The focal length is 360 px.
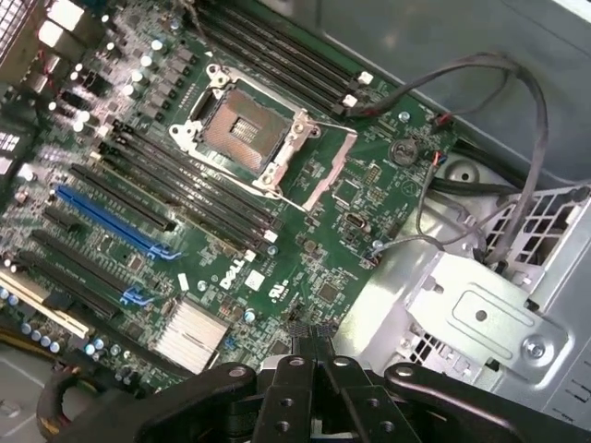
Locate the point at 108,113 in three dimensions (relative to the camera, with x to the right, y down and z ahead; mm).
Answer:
(-148, -90, 287)

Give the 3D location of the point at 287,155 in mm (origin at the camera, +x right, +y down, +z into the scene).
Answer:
(-5, -53, 275)

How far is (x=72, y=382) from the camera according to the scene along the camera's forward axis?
241mm

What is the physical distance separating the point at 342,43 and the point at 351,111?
5.8 cm

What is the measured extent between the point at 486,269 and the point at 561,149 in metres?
0.108

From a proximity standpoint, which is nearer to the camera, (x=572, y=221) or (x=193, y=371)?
(x=572, y=221)

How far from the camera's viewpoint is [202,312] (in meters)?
0.279

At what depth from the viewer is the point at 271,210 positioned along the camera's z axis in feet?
0.929

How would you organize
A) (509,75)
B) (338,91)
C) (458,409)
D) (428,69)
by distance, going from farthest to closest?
(338,91) > (428,69) > (509,75) > (458,409)

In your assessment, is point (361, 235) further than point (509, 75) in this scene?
Yes

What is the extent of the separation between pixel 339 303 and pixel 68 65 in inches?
11.06

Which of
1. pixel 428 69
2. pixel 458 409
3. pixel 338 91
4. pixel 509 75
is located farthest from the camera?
pixel 338 91

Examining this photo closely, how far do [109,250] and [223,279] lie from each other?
0.094m

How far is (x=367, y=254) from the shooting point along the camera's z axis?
0.887 feet

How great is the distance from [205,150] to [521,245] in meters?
0.236

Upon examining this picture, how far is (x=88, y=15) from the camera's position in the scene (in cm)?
26.2

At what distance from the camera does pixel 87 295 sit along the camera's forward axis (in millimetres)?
281

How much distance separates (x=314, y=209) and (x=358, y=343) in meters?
0.113

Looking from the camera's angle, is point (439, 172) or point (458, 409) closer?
point (458, 409)

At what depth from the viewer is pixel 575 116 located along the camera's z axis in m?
0.199

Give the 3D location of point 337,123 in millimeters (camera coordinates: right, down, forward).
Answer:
(33, -79, 280)

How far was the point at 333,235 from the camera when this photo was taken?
11.13 inches

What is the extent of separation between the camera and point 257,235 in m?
0.279
